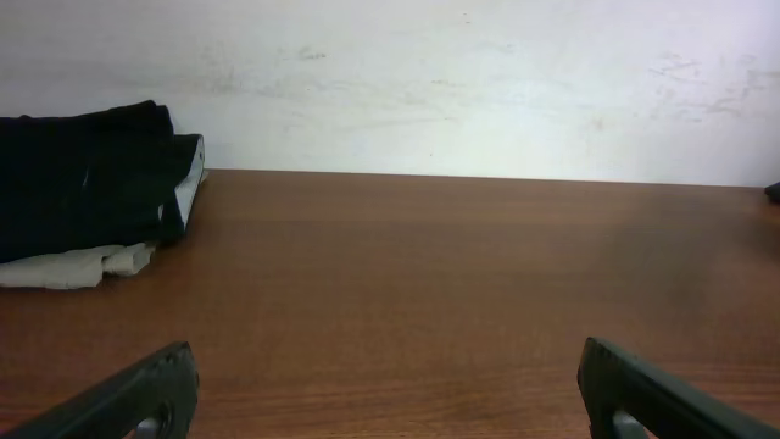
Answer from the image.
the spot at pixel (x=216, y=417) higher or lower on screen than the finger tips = lower
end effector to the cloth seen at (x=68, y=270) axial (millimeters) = 216
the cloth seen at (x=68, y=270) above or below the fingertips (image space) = above
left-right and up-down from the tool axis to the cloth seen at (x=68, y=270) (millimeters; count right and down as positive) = [-282, 117]
